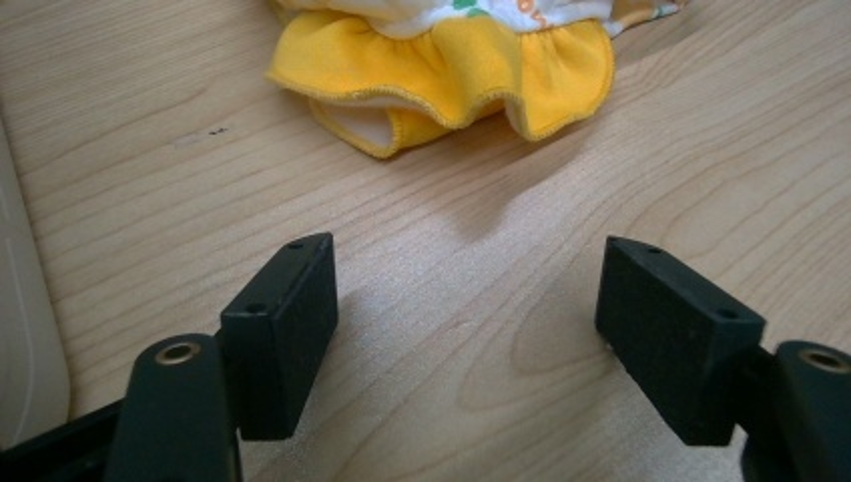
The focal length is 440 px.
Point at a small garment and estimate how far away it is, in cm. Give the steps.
Pixel: (438, 87)
Endpoints: (271, 79), (611, 79)
Apparent size = 611 − 271 = 340 px
Actual size ≈ 10.3 cm
Distance = focal length × actual size / apparent size = 440 × 10.3 / 340 = 13.3 cm
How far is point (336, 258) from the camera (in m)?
0.114
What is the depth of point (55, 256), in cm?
11.4
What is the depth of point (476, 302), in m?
0.108
